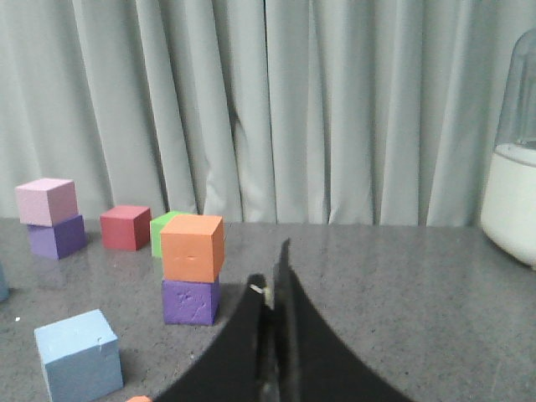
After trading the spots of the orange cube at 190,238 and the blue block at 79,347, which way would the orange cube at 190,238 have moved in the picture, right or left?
left
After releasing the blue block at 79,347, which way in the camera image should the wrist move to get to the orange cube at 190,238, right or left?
right
